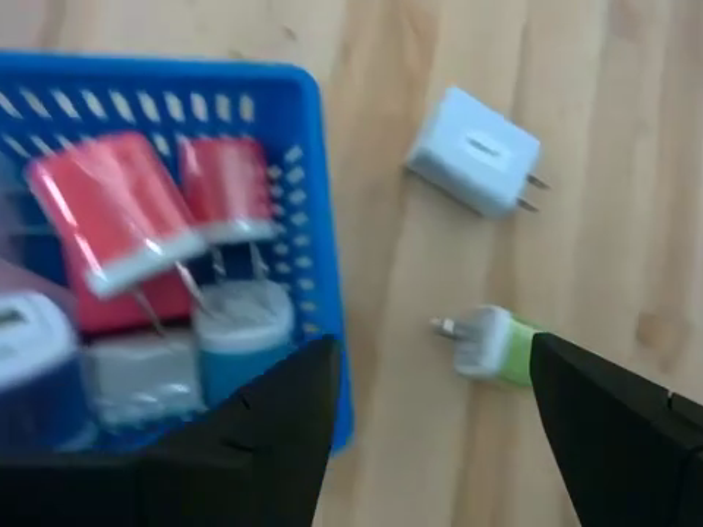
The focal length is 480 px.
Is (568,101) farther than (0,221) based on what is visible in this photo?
Yes

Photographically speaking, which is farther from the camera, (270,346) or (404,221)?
(404,221)

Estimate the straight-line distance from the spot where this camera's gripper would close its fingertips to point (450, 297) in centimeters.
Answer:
10.0

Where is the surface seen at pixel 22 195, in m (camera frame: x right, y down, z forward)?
(-0.103, -0.021, 0.159)

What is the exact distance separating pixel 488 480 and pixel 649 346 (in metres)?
0.109

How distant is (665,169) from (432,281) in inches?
5.88

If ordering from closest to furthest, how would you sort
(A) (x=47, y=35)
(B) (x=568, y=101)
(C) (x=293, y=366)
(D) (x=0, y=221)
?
1. (C) (x=293, y=366)
2. (D) (x=0, y=221)
3. (A) (x=47, y=35)
4. (B) (x=568, y=101)

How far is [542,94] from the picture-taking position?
0.734 feet

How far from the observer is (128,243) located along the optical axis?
0.391ft

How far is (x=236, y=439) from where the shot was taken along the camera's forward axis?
0.200 ft

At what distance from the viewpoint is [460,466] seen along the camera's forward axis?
0.201m

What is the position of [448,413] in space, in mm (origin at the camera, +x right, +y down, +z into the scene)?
(42, 65, 202)

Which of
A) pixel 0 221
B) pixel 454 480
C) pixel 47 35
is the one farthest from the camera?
pixel 454 480

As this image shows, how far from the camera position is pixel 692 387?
0.764 ft

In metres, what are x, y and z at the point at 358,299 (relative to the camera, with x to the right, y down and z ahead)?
(0.003, 0.015, 0.196)

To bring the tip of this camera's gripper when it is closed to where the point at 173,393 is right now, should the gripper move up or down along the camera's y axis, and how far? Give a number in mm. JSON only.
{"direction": "down", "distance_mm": 18}

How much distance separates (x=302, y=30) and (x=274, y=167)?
0.255 feet

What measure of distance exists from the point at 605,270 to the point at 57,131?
0.229m

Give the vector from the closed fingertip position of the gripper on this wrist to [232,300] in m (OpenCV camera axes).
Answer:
(-0.057, -0.008, 0.043)

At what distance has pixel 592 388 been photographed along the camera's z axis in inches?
2.97

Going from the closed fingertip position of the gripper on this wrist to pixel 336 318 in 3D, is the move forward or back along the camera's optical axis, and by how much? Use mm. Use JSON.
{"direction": "forward", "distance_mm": 28}

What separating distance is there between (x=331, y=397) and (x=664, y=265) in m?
0.221

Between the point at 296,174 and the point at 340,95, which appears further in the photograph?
the point at 340,95

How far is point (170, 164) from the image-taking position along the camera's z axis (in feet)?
0.540

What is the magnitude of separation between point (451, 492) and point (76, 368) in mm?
153

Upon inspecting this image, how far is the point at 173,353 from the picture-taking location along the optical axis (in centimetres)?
14.3

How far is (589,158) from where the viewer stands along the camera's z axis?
0.227 m
